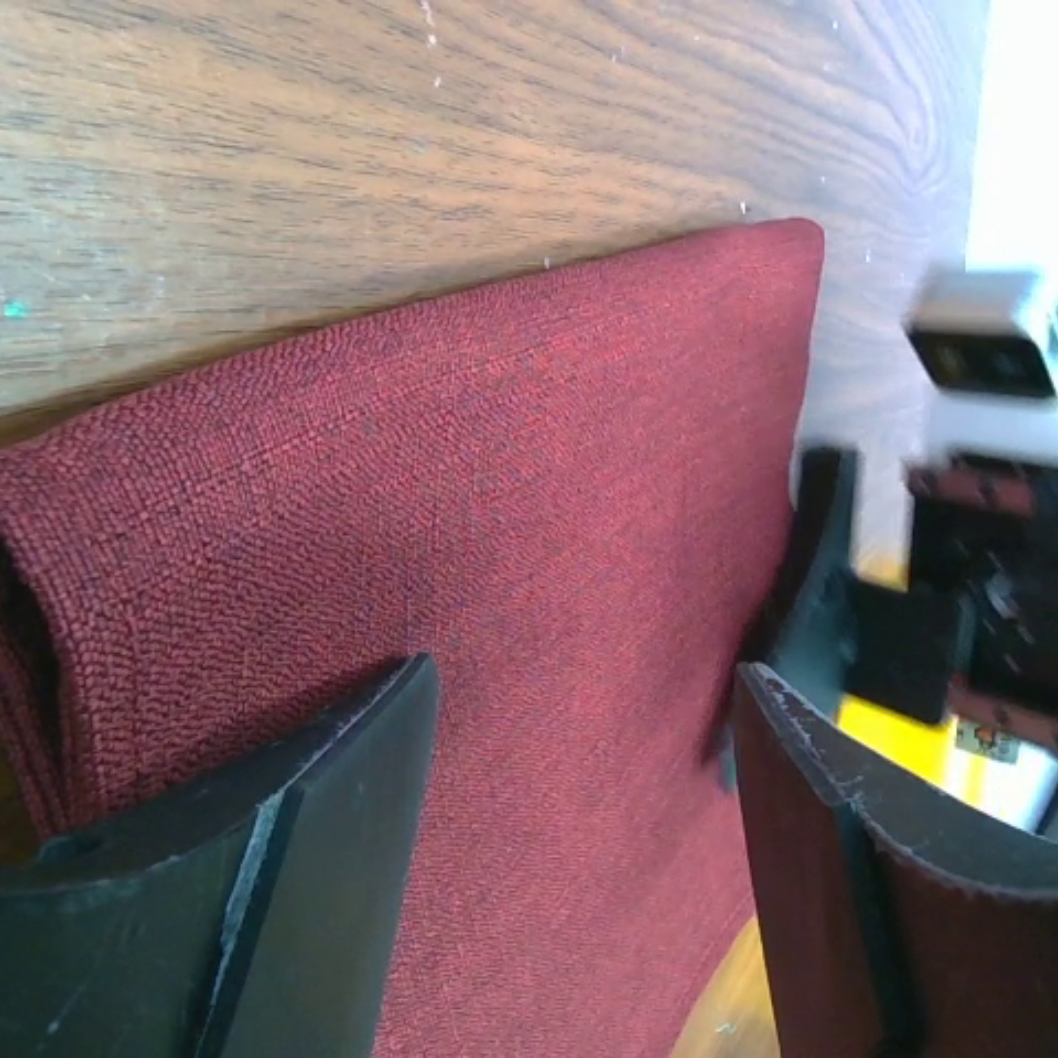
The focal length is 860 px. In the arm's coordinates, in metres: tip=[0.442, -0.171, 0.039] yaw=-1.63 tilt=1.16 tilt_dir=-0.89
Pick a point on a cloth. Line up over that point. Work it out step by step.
Cloth: at (516, 479)
Going straight down, the gripper lands at: (469, 655)
Offset right in the image ≈ 0.013 m
Offset up in the image ≈ 0.032 m
Image right, in the arm's axes = (cos(yaw), sin(yaw)) = (cos(-1.63), sin(-1.63)) = (-0.059, -0.998)
Image up, in the arm's axes = (-sin(yaw), cos(yaw)) = (0.998, -0.059)
Move = offset right * image right + offset up * image up = 0.013 * (-0.059, -0.998) + 0.032 * (0.998, -0.059) = (0.031, -0.015) m
Goal = tip + move = (0.442, -0.171) + (0.031, -0.015) = (0.473, -0.186) m
Length of the move = sqrt(0.031^2 + (-0.015)^2) = 0.034 m
Lined up before moving (within 0.02 m)? 0.034 >= 0.02, so no
